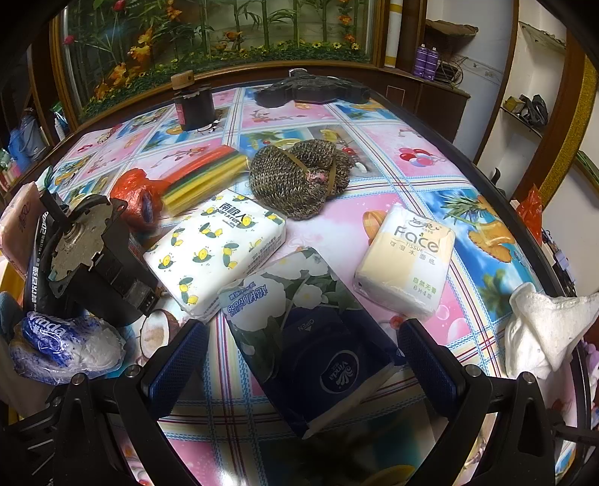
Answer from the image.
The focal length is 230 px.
Depth to the surface at column 148, row 210, please. (in centimeters) Leave out the unit. Answer: 15
How far away from the viewer does the surface at column 219, row 314 sit in centimeters? Leave out the unit. Answer: 12
Is it the case that the surface at column 184, row 117 is closer to the camera than the surface at column 278, row 268? Yes or no? Answer: No.
